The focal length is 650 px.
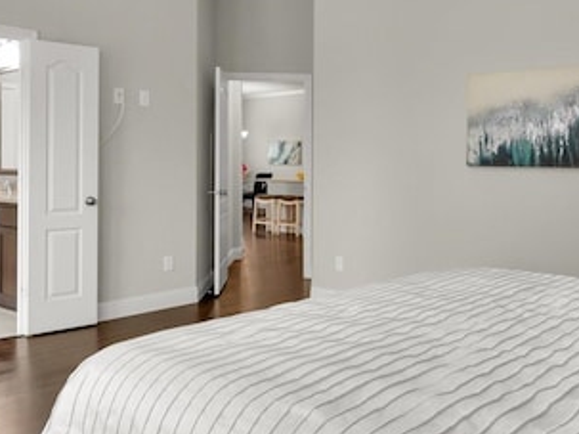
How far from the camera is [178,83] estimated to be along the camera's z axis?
547 cm

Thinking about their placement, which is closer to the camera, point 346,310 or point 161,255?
point 346,310

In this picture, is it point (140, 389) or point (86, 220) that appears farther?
point (86, 220)

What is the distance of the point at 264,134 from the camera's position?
12.4m

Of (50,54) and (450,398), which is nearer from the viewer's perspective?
(450,398)

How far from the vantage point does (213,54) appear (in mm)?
6300

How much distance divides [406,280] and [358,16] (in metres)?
3.01

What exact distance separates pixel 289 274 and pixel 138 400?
17.7 feet

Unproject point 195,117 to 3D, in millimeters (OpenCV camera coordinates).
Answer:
(-758, -846, 5624)

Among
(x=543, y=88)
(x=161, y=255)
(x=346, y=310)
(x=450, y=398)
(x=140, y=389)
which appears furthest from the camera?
(x=161, y=255)

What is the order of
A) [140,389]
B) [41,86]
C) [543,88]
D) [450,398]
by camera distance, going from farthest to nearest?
[41,86], [543,88], [140,389], [450,398]

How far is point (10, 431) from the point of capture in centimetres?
315

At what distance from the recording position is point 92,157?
491cm

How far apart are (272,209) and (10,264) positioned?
5.86 m

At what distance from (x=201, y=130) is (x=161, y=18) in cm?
107

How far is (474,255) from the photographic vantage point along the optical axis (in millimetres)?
4337

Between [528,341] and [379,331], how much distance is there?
0.40 metres

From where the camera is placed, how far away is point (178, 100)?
5488 mm

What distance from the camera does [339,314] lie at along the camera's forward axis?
199 centimetres

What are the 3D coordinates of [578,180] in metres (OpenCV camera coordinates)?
(1.75, -0.21, 3.71)

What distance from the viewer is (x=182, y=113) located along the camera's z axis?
5.52m

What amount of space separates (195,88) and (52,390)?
2.78 m

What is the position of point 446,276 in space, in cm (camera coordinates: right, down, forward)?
(65, 24, 263)
